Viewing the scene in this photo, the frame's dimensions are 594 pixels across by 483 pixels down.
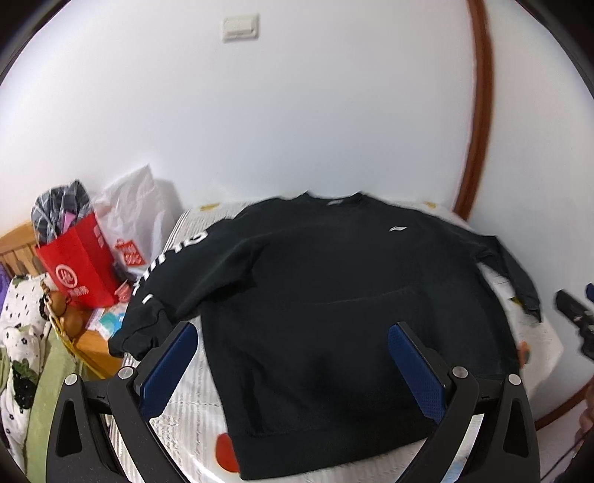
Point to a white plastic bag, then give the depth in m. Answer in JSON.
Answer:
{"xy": [136, 219], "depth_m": 0.519}

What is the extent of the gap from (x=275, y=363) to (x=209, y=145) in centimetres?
57.3

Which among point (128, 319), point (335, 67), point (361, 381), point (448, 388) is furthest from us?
point (335, 67)

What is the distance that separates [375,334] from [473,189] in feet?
2.527

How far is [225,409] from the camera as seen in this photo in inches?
8.29

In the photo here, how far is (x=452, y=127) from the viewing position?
1.847ft

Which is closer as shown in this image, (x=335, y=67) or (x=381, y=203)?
(x=335, y=67)

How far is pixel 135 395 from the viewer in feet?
0.179

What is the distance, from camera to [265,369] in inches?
10.50

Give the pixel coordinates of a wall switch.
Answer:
[240,26]

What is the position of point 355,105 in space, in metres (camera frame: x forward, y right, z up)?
(0.529, 0.176, 0.429)

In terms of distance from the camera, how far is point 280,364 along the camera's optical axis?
0.273m

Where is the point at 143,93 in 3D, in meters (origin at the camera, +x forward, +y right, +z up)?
(0.416, -0.424, 0.464)

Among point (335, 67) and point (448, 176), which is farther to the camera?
point (448, 176)

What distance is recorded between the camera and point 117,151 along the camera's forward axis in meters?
0.502

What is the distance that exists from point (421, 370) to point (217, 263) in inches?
14.99

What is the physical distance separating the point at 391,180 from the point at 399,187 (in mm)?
44

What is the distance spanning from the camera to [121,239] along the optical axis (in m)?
0.516

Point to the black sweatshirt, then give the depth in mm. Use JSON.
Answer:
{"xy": [334, 297], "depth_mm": 370}

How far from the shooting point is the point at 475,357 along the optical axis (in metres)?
0.248

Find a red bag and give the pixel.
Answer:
(80, 268)
